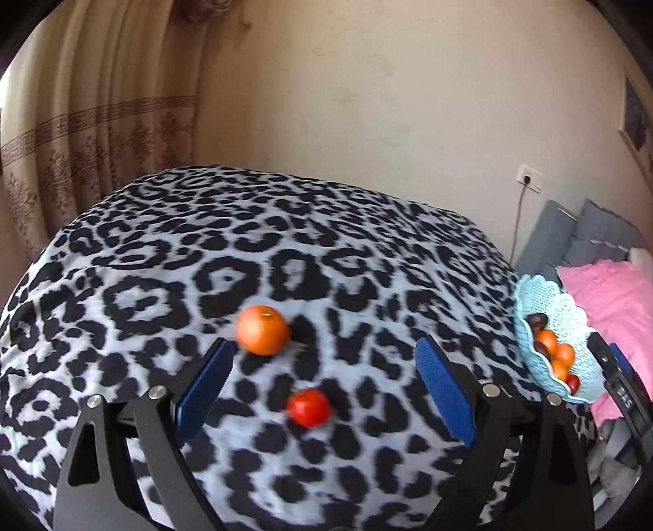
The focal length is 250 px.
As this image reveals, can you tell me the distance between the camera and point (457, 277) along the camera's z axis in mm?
326

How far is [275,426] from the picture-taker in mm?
146

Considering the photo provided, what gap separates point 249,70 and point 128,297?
994 millimetres

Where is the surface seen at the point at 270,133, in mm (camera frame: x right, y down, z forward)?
(-214, -549, 893)

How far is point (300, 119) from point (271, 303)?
88.1 cm

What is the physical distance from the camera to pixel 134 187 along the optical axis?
0.328m

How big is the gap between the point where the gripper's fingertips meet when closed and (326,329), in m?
0.093

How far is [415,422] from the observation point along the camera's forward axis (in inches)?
6.45

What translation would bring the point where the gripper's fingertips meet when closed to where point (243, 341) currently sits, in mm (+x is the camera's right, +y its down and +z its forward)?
(-60, 18, 45)

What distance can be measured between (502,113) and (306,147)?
0.879m

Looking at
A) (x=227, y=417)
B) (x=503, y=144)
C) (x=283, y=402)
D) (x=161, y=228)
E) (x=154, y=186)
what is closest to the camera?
(x=227, y=417)

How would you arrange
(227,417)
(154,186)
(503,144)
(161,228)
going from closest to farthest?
(227,417)
(161,228)
(154,186)
(503,144)

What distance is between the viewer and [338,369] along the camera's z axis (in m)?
0.193

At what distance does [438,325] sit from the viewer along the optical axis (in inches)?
9.83

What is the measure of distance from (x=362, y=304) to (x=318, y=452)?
151 millimetres

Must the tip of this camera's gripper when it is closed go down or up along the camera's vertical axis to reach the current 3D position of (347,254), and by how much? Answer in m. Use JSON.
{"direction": "up", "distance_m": 0.054}

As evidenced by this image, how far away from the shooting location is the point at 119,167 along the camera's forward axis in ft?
1.803

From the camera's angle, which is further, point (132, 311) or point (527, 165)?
point (527, 165)

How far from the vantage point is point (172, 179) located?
1.243 ft

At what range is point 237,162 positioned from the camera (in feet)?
3.170

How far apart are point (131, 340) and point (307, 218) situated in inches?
11.06

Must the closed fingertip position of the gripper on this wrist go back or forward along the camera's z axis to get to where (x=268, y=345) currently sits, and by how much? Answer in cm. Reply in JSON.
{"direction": "forward", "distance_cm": 4.5}

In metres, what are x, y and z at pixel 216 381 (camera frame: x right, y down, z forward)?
(-0.042, 0.044, 0.086)

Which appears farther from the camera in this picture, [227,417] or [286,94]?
[286,94]

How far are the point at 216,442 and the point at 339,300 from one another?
6.81 inches

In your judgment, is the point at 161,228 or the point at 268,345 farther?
the point at 161,228

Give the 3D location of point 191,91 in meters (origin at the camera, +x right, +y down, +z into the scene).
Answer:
(-0.543, -0.734, 0.733)
